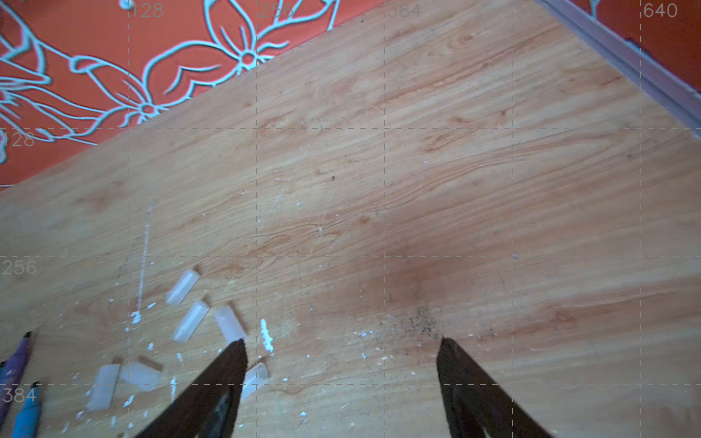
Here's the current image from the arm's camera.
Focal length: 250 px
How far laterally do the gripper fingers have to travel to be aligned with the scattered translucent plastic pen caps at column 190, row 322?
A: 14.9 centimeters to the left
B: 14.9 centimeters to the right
A
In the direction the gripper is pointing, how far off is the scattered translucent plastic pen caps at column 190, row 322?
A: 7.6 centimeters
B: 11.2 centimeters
B
